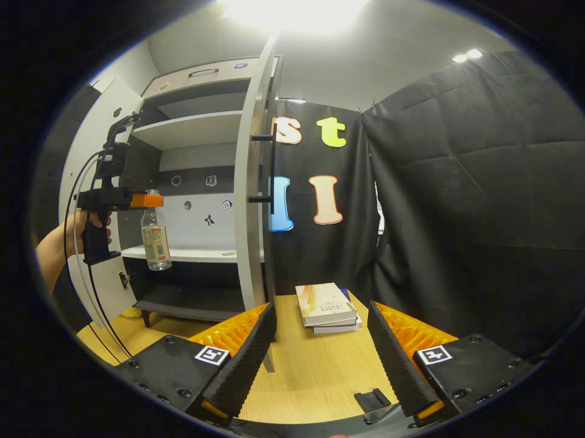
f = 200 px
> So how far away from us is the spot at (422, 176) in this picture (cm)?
68.2 cm
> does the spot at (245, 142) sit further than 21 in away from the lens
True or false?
false
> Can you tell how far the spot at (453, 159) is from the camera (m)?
0.521 m
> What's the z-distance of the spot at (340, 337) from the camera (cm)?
52.2 cm
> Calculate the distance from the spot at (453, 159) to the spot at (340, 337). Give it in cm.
86.9 cm
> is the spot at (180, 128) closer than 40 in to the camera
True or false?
true
